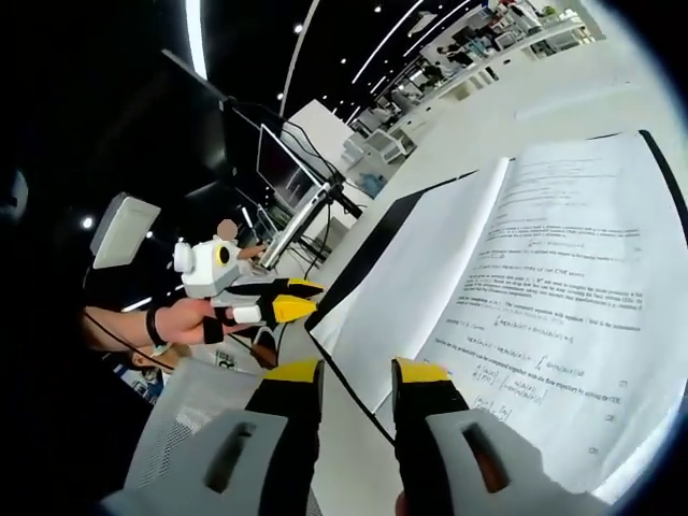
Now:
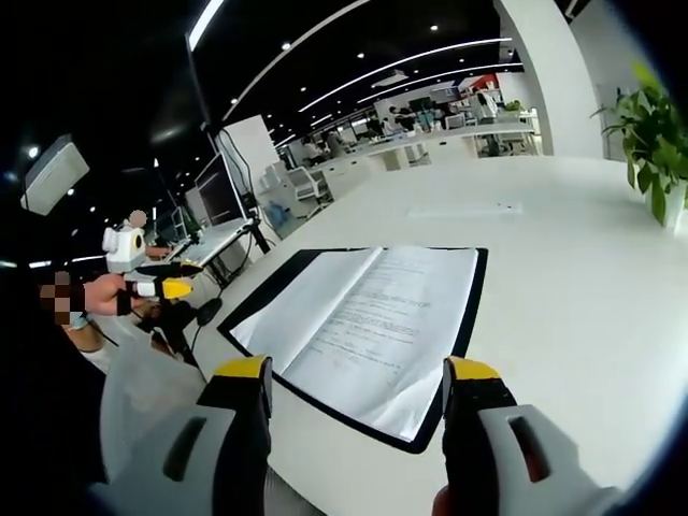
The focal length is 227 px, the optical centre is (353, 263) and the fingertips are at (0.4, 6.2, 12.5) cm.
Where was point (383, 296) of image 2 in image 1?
[551, 228]
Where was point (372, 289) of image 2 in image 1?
[525, 221]
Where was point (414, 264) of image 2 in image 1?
[573, 167]
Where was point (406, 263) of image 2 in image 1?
[560, 167]
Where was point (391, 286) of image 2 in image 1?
[557, 208]
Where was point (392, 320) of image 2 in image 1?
[587, 279]
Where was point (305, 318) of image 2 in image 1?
[418, 292]
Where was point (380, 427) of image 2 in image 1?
out of view
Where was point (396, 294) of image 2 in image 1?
[571, 221]
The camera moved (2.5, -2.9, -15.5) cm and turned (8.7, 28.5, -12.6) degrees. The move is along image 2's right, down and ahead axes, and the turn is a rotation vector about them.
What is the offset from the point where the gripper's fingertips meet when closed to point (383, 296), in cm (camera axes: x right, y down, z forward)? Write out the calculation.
In image 1: (551, 228)
Lens distortion: too large to triangulate
Depth by eye ≈ 32.5 cm
Right of the camera = (x − centre x) × depth ÷ focal length = (383 − 353) × 32.5 ÷ 227 = 4.3 cm
Down from the camera = (y − centre y) × depth ÷ focal length = (296 − 263) × 32.5 ÷ 227 = 4.7 cm
Offset = (right, down, depth) − fingertips = (4.3, 4.7, 32.5) − (0.4, 6.2, 12.5) = (3.9, -1.5, 20.0) cm
Between the fingers? no
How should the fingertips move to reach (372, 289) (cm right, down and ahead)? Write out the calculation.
In image 1: (525, 221)
Lens distortion: too large to triangulate
Depth by eye ≈ 34.6 cm
Right of the camera ≈ 3.0 cm
Down from the camera ≈ 4.1 cm
Offset = (right, down, depth) − fingertips = (3.0, 4.1, 34.6) − (0.4, 6.2, 12.5) = (2.6, -2.1, 22.1) cm
Between the fingers? no
